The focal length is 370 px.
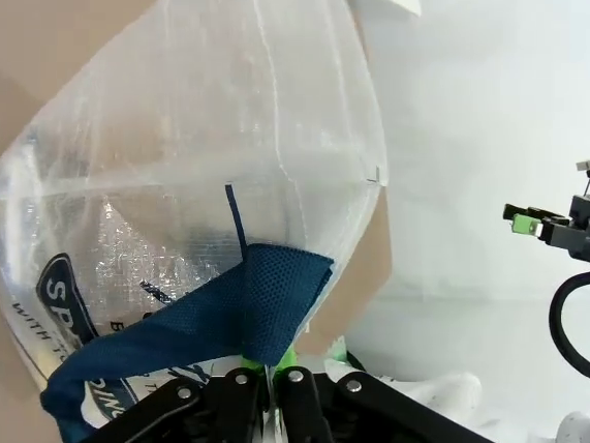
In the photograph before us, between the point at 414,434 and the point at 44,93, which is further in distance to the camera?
the point at 44,93

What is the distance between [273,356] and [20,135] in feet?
0.92

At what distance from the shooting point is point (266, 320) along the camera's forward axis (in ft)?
0.37

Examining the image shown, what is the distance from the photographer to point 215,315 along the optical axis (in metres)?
0.12

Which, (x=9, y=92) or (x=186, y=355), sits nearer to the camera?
(x=186, y=355)

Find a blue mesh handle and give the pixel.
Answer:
[273,305]

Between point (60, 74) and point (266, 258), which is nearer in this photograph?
point (266, 258)

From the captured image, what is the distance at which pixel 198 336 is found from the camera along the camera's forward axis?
12.5 cm

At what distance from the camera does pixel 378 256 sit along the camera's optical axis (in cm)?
85.0

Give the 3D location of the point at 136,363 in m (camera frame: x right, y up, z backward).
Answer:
(-0.060, -0.054, -0.127)

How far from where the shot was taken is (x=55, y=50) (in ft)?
0.86

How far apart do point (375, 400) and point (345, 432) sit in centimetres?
1.4

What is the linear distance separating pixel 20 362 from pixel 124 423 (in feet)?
0.84

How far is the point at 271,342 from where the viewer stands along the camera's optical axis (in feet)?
0.37

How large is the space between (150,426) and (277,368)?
4.6 centimetres

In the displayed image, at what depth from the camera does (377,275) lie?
2.772 ft

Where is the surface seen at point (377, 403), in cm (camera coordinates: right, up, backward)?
(2.3, -4.8, -9.1)

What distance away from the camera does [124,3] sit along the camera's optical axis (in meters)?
0.31
